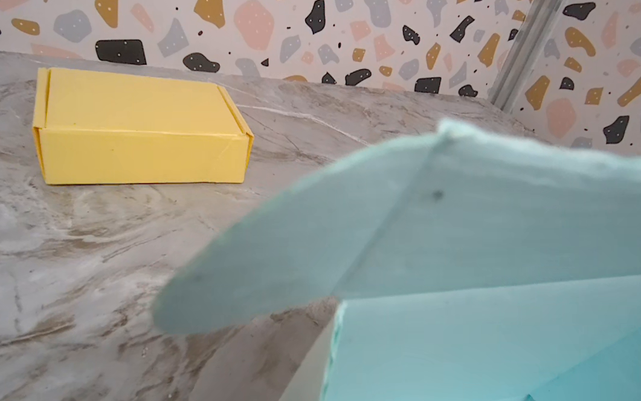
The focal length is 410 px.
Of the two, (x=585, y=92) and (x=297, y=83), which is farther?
(x=585, y=92)

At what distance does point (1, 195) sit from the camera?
26.6 centimetres

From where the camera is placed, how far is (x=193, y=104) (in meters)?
0.350

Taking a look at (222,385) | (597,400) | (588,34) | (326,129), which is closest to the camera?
(597,400)

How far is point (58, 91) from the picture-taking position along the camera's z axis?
0.998 feet

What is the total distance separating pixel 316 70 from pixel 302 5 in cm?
9.1

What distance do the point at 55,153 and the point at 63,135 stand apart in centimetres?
1.4

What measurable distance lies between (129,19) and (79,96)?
0.782 ft

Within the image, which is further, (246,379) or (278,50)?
(278,50)

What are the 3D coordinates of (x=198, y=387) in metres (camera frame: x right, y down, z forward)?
(-0.062, 0.089, 0.199)

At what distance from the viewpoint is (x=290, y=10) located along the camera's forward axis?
1.893ft

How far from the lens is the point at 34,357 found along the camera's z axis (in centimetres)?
18.8

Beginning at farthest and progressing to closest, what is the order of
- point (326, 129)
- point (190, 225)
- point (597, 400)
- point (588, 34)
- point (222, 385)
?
point (588, 34) > point (326, 129) > point (190, 225) > point (222, 385) > point (597, 400)

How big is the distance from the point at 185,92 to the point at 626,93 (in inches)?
25.81

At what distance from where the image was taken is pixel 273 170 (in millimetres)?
385

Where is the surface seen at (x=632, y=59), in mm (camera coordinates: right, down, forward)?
(465, -195, 649)

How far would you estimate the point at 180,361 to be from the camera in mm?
208

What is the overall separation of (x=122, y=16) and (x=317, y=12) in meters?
0.259

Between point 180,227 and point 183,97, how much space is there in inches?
4.78

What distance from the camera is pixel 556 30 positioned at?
0.744 meters

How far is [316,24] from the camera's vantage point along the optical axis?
1.980 feet

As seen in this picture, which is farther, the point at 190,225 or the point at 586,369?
the point at 190,225

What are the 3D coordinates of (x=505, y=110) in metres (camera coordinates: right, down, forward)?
(0.355, -0.160, 0.819)
